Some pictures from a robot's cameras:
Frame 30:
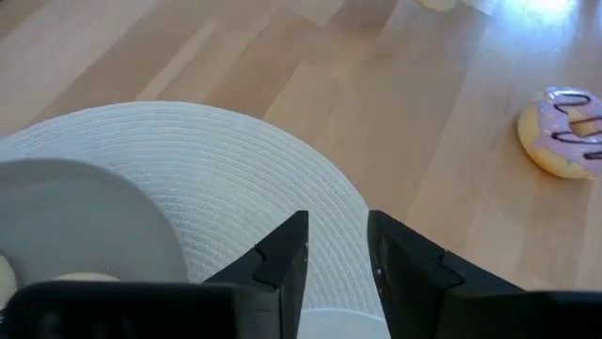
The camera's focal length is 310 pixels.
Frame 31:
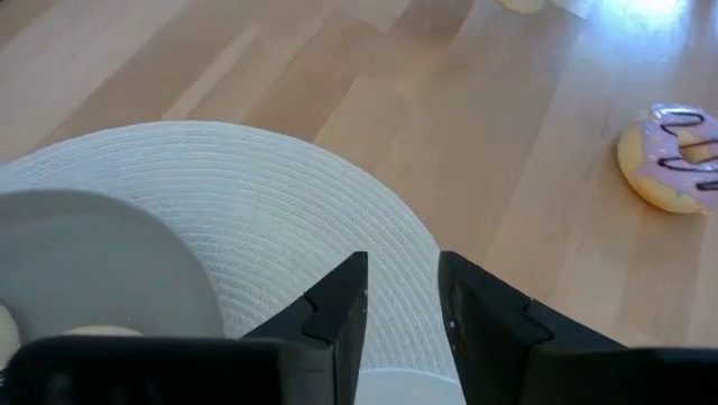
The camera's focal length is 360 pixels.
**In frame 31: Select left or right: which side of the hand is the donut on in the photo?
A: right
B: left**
A

